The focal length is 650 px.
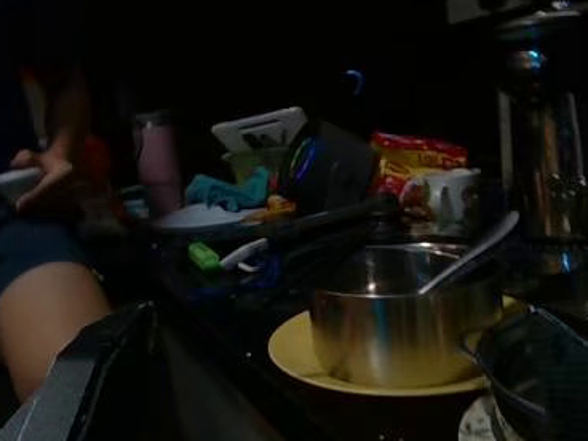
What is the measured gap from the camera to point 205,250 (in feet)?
2.90

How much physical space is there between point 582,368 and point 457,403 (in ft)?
1.04

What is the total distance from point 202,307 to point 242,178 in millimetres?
358

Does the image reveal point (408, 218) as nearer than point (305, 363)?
No

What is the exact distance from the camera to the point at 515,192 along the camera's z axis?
2.262ft

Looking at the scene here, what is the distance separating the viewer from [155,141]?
1.07 meters

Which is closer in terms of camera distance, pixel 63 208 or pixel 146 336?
pixel 146 336

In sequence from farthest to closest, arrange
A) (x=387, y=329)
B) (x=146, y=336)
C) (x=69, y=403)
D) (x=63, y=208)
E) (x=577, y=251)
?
(x=63, y=208) > (x=577, y=251) > (x=387, y=329) > (x=146, y=336) > (x=69, y=403)

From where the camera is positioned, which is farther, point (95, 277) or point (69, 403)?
point (95, 277)

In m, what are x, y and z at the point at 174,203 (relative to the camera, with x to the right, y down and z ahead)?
(-0.201, -0.028, 1.085)

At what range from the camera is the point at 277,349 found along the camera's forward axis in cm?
49.4

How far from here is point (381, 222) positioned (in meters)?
0.88

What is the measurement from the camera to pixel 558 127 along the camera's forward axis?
642 mm

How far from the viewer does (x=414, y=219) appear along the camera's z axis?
2.827 feet

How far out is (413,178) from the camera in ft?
2.86

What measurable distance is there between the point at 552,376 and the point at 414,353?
324mm

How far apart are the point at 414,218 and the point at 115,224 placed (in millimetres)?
419

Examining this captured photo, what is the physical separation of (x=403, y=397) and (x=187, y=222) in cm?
60.9

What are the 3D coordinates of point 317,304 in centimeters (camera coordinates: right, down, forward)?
(1.6, 6.0, 45.6)

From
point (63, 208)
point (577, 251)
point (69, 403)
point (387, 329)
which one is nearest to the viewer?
point (69, 403)

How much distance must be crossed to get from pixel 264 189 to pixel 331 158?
11.9cm

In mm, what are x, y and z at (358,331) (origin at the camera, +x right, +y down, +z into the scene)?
(43, 73, 424)

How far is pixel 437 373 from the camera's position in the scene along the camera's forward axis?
41.5 centimetres
